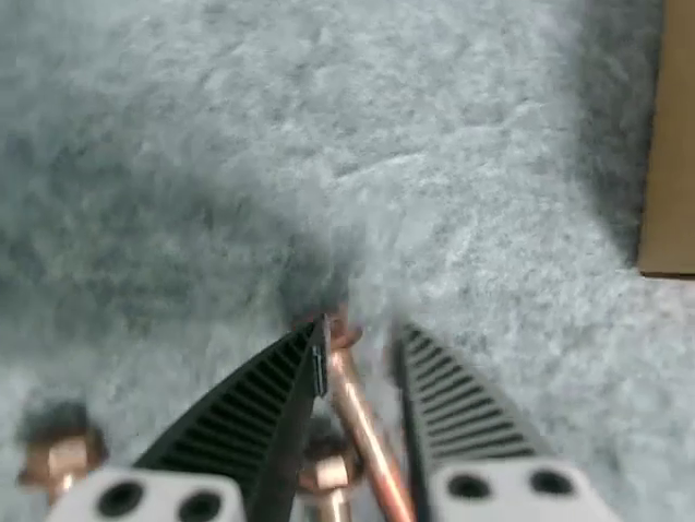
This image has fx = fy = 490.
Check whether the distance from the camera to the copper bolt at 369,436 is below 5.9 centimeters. No.
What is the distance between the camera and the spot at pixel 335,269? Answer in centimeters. 14.1 centimeters.
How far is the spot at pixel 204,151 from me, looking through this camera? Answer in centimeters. 13.6 centimeters.
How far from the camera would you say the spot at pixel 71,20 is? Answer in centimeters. 13.1 centimeters.
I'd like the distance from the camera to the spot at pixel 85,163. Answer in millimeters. 131 millimeters.
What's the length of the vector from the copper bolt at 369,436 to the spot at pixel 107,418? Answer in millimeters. 70 millimeters.
